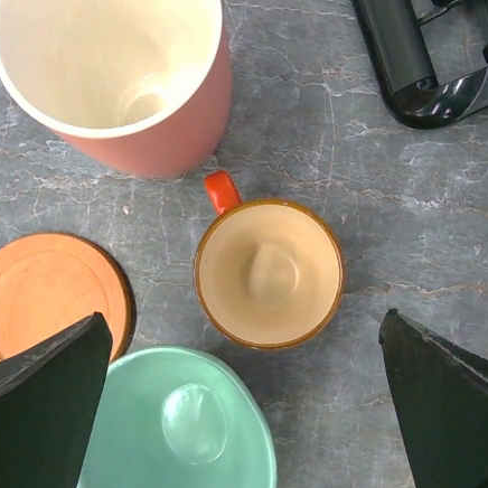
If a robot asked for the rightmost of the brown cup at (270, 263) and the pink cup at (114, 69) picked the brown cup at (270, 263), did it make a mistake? no
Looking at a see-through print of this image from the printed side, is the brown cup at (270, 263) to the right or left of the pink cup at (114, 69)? right
